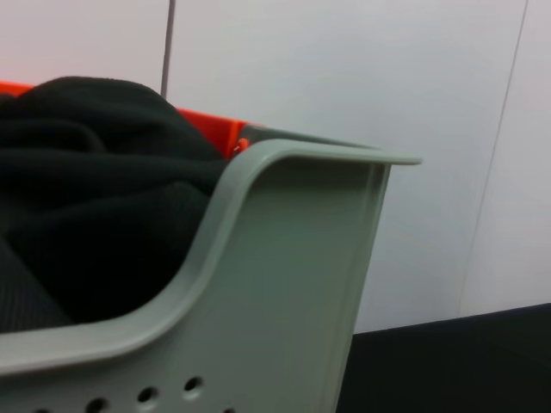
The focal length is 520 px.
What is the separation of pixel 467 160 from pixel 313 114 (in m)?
0.19

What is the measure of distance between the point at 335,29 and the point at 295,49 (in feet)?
0.13

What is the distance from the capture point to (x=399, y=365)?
48.1cm

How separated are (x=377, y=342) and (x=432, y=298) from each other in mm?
85

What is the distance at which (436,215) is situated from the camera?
0.52 metres

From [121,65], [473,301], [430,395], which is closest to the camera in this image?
[121,65]

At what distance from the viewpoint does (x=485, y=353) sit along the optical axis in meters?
0.53

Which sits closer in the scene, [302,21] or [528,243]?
[302,21]

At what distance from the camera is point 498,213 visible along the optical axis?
0.57m

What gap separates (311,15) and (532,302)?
454 millimetres

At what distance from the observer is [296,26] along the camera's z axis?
0.39 metres

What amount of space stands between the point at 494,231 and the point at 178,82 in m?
0.39

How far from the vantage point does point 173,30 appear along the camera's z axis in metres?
0.35

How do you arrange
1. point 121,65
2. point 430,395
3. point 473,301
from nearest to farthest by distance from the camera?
point 121,65
point 430,395
point 473,301

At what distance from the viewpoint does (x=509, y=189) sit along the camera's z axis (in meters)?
0.56

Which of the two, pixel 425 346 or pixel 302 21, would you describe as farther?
pixel 425 346

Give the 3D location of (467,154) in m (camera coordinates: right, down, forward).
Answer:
(0.194, -0.053, 0.519)

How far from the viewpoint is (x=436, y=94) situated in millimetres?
479

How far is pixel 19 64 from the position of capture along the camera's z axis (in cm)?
30.5

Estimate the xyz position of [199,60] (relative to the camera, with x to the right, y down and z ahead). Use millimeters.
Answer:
(-48, -102, 362)

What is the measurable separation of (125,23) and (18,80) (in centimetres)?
7.3

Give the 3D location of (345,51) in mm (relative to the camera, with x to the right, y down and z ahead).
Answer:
(60, -126, 420)

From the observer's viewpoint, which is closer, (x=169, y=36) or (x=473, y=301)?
(x=169, y=36)
